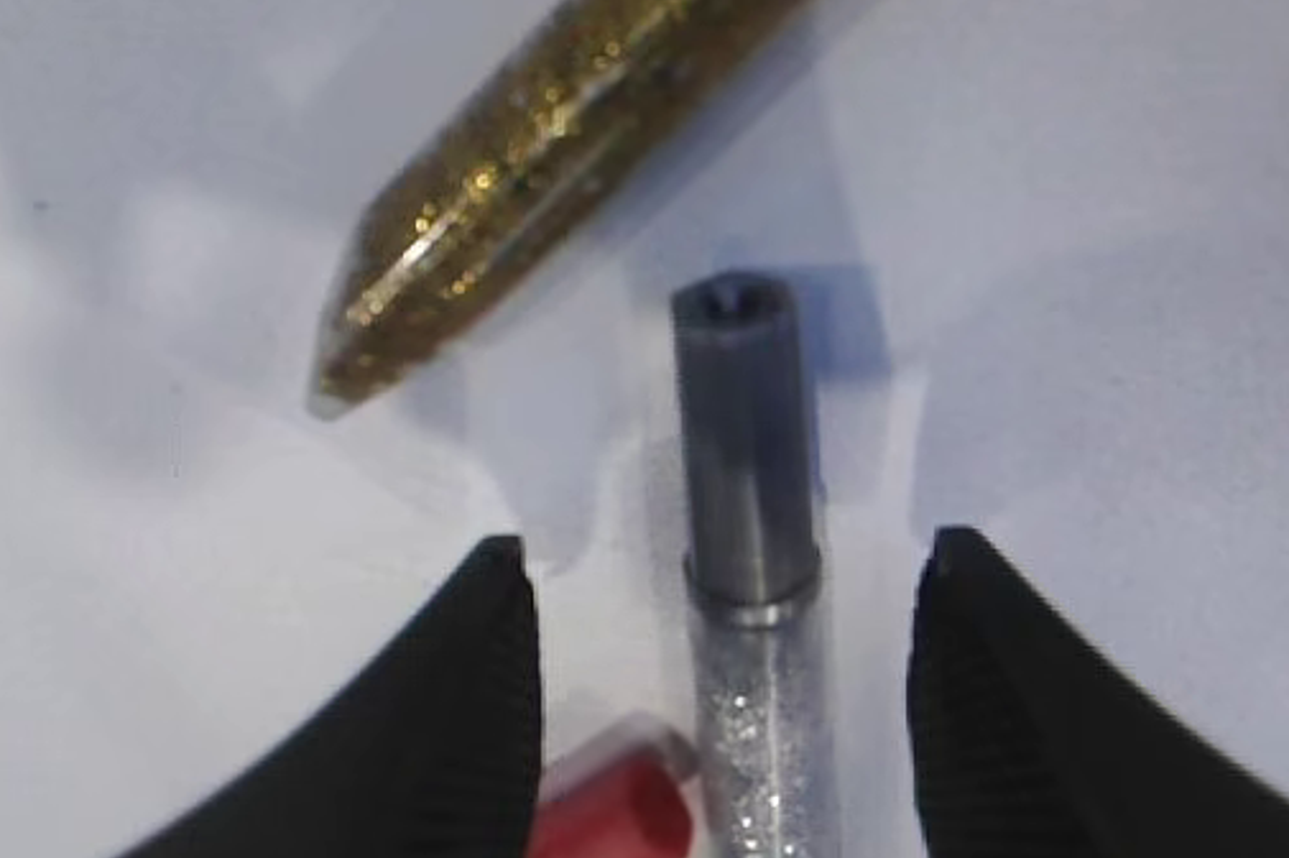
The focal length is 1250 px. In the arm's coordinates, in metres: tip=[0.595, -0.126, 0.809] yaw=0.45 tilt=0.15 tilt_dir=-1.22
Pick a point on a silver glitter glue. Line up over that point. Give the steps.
Silver glitter glue: pixel (754, 583)
Going straight down, the gripper lands at: (721, 568)
Gap right in the picture ≈ 0.004 m
Gap up in the picture ≈ 0.000 m
Picture right, in the arm's axes = (cos(yaw), sin(yaw)) = (cos(0.45), sin(0.45)) = (0.900, 0.435)
Picture up, in the arm's axes = (-sin(yaw), cos(yaw)) = (-0.435, 0.900)
Move = gap right × picture right + gap up × picture up = 0.004 × (0.900, 0.435) + 0.000 × (-0.435, 0.900) = (0.004, 0.002) m
Target = tip + move = (0.595, -0.126) + (0.004, 0.002) = (0.599, -0.124) m
Distance to move = √(0.004² + 0.002²) = 0.004 m
Lined up to begin with (within 0.02 m)? 0.004 < 0.02, so yes
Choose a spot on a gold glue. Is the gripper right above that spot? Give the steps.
Gold glue: pixel (649, 24)
Going straight down, the gripper lands at: (721, 568)
Gap right in the picture ≈ -0.005 m
Gap up in the picture ≈ 0.054 m
Picture right, in the arm's axes = (cos(yaw), sin(yaw)) = (cos(0.45), sin(0.45)) = (0.900, 0.435)
Picture up, in the arm's axes = (-sin(yaw), cos(yaw)) = (-0.435, 0.900)
Move = gap right × picture right + gap up × picture up = -0.005 × (0.900, 0.435) + 0.054 × (-0.435, 0.900) = (-0.028, 0.046) m
Target = tip + move = (0.595, -0.126) + (-0.028, 0.046) = (0.567, -0.080) m
Distance to move = √((-0.028)² + 0.046²) = 0.054 m
Lined up (within 0.02 m)? 0.054 ≥ 0.02, so no
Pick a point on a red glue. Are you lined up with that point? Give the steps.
Red glue: pixel (593, 849)
Going straight down, the gripper lands at: (721, 568)
Gap right in the picture ≈ -0.014 m
Gap up in the picture ≈ -0.040 m
Picture right, in the arm's axes = (cos(yaw), sin(yaw)) = (cos(0.45), sin(0.45)) = (0.900, 0.435)
Picture up, in the arm's axes = (-sin(yaw), cos(yaw)) = (-0.435, 0.900)
Move = gap right × picture right + gap up × picture up = -0.014 × (0.900, 0.435) + (-0.040) × (-0.435, 0.900) = (0.005, -0.042) m
Target = tip + move = (0.595, -0.126) + (0.005, -0.042) = (0.600, -0.168) m
Distance to move = √(0.005² + (-0.042)²) = 0.042 m
Lined up (within 0.02 m)? 0.042 ≥ 0.02, so no
